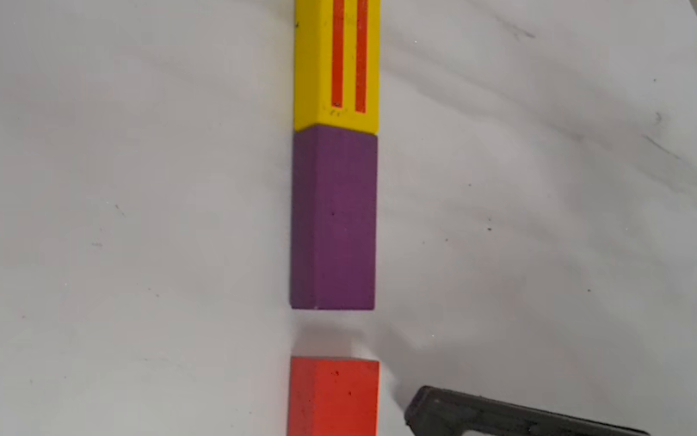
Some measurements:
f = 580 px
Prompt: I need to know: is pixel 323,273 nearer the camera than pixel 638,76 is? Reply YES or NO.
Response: YES

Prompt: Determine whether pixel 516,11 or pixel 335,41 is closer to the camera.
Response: pixel 335,41

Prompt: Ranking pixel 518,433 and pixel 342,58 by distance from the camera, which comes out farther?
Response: pixel 342,58

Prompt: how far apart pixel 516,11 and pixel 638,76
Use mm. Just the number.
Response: 105

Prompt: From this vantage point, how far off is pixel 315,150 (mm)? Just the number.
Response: 206

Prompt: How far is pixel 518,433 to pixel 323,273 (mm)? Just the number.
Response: 74

